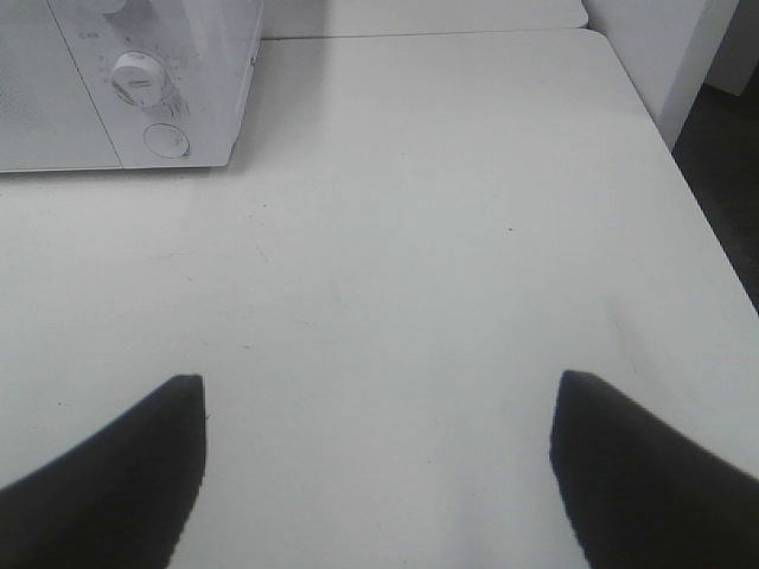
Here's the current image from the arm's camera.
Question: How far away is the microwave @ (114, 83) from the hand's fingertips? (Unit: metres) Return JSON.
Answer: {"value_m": 0.407}

